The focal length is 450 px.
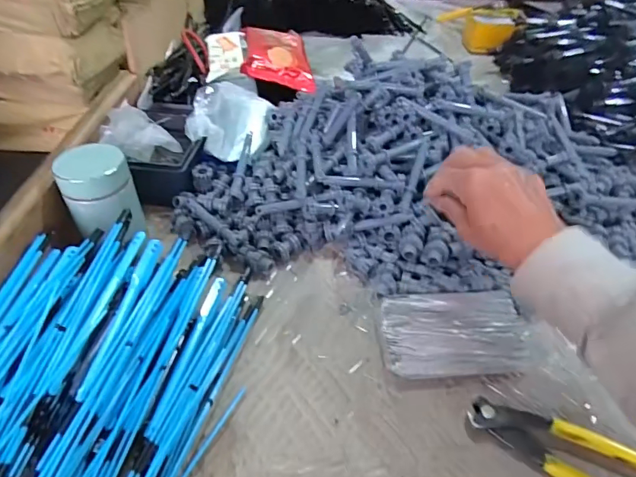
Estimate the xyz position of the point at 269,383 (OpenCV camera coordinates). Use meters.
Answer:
(-0.042, 0.125, 0.386)

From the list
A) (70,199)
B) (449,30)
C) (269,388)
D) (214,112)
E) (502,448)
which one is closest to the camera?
(502,448)

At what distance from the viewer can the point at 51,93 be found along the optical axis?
1.768m

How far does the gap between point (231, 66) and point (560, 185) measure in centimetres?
47.8

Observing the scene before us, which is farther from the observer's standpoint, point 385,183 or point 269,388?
point 385,183

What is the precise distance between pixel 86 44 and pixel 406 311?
1.770m

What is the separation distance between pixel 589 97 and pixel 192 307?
0.593 metres

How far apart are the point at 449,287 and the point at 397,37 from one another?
0.684 m

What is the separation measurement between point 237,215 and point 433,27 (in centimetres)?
69.9

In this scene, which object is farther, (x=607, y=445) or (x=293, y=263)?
(x=293, y=263)

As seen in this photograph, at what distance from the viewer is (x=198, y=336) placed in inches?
14.86

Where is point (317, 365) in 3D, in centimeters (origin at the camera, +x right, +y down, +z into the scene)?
(-0.1, 11.3, 39.9)

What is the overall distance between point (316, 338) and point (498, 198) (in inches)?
7.97

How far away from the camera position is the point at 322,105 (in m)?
0.564

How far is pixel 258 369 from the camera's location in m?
0.396

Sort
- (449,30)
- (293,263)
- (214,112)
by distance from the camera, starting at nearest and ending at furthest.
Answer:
(293,263) → (214,112) → (449,30)

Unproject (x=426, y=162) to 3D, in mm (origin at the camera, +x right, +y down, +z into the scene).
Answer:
(122, -85, 511)

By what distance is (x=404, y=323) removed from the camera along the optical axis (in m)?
0.421

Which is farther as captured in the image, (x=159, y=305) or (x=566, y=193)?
(x=566, y=193)

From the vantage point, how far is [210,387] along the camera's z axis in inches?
14.58

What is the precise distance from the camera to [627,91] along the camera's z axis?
61.5 cm

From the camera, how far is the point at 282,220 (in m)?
0.503

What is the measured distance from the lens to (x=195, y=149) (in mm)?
550
